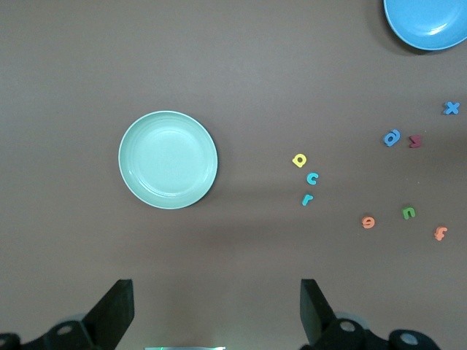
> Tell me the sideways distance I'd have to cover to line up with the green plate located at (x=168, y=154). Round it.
From here, 13 cm left.
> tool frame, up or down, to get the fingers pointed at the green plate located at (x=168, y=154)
The gripper should go up.
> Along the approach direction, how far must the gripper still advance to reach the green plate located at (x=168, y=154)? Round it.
42 cm in the pointing direction.
